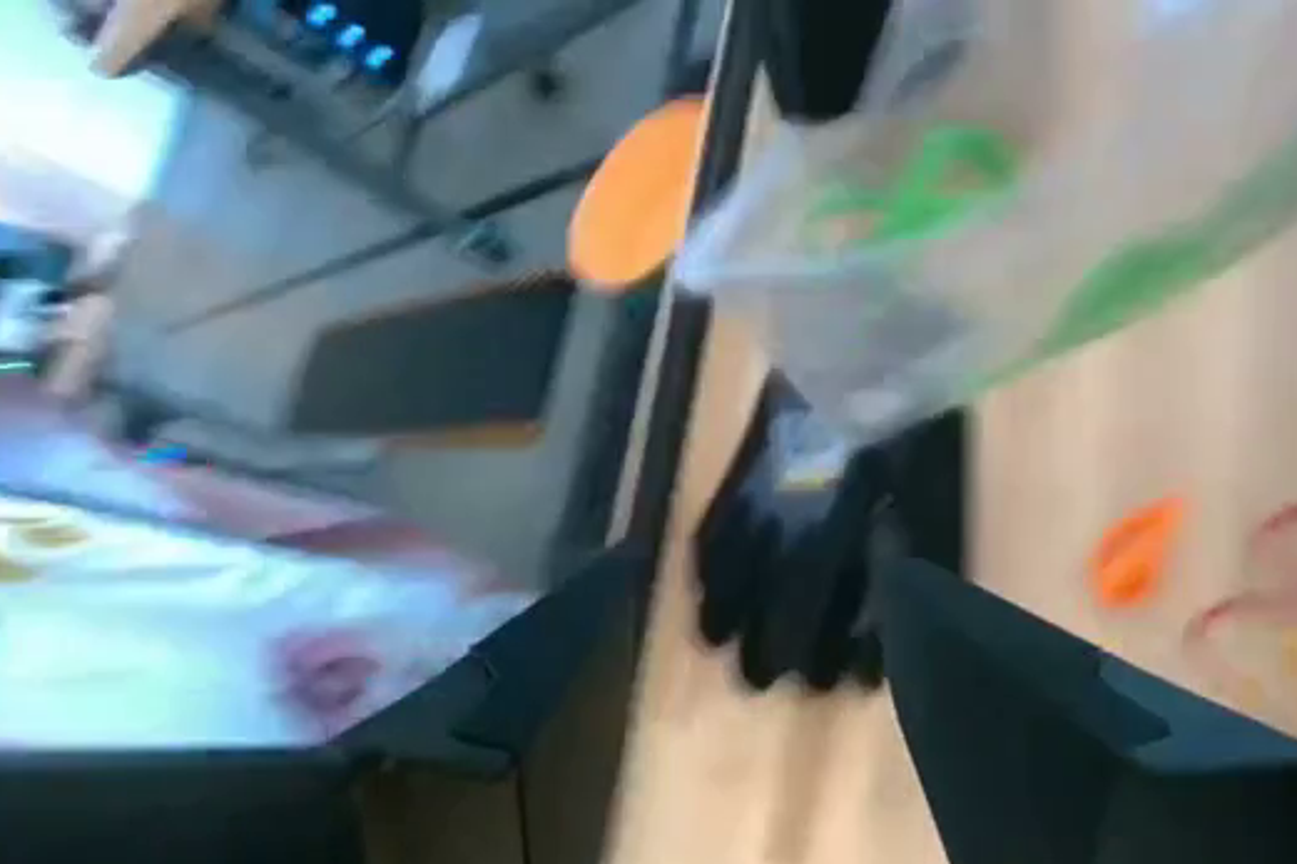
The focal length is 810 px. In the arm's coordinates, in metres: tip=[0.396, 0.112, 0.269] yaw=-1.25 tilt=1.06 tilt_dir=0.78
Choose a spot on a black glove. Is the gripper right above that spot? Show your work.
Black glove: at (797, 561)
Spot straight below the gripper: (1172, 806)
Error right in the picture: about -0.123 m
Error up in the picture: about 0.116 m
Picture right, in the arm's axes = (cos(yaw), sin(yaw)) = (cos(-1.25), sin(-1.25)) = (0.315, -0.949)
Picture up, in the arm's axes = (-sin(yaw), cos(yaw)) = (0.949, 0.315)
Move = error right * picture right + error up * picture up = -0.123 * (0.315, -0.949) + 0.116 * (0.949, 0.315) = (0.071, 0.153) m
Goal = tip + move = (0.396, 0.112) + (0.071, 0.153) = (0.467, 0.265) m
Length of the move = sqrt(0.071^2 + 0.153^2) = 0.169 m
Lined up (within 0.02 m)? 0.169 >= 0.02, so no
